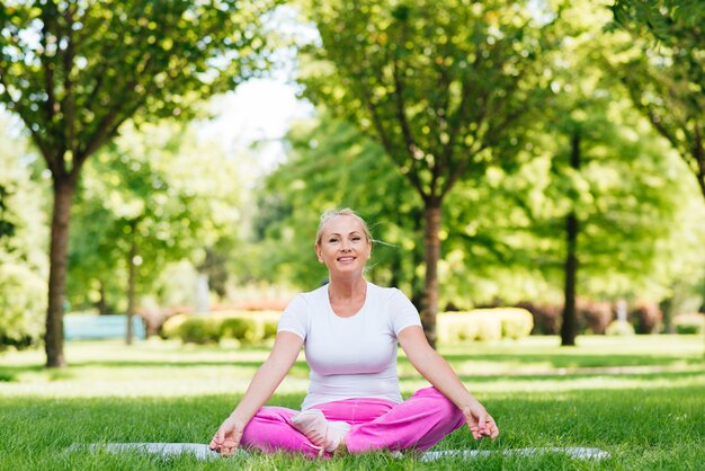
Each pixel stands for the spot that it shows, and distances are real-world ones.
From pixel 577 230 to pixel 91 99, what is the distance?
1778cm

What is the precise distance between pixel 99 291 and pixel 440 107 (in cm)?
3284

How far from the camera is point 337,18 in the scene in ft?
54.0

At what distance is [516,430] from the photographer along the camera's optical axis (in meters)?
6.52

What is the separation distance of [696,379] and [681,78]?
214 inches

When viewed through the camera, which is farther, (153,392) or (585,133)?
(585,133)

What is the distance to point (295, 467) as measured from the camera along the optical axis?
451 centimetres

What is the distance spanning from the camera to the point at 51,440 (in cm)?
594

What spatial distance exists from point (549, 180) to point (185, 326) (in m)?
13.2

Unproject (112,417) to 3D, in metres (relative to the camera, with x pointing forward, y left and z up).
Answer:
(7.47, 1.93, -1.46)

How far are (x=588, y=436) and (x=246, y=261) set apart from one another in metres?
39.9

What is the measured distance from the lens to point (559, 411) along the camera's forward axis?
25.9ft

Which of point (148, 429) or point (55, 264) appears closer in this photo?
point (148, 429)

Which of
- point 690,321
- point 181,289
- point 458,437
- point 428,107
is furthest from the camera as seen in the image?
point 181,289

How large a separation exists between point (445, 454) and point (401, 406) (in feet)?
1.62

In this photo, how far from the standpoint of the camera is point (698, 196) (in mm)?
28250

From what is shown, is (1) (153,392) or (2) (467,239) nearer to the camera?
(1) (153,392)

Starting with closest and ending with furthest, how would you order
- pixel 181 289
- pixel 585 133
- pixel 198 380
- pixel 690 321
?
pixel 198 380, pixel 585 133, pixel 690 321, pixel 181 289

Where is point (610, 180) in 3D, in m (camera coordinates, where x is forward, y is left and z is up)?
(27.42, -7.61, 1.61)

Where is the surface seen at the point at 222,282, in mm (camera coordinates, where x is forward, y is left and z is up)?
(64125, 8953, -3217)

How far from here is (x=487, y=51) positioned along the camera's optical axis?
16.7 m

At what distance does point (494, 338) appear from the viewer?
1494 inches

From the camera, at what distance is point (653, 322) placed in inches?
2066
